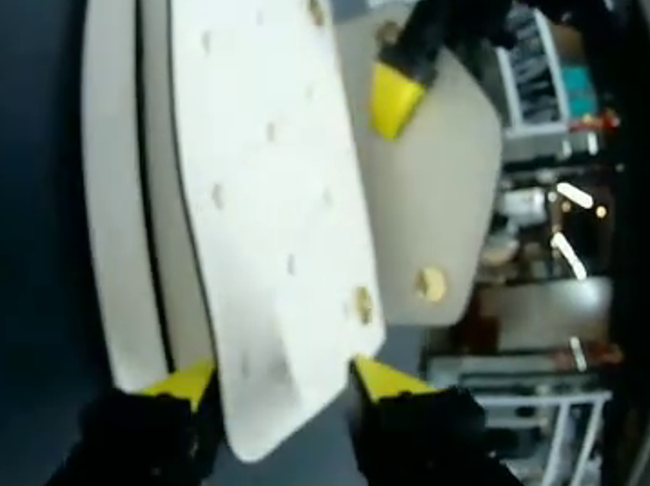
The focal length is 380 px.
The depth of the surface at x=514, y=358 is 3000 mm.
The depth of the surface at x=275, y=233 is 127 mm.
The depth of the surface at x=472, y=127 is 179 mm.
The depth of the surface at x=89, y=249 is 120 mm.
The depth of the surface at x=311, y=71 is 149 mm.
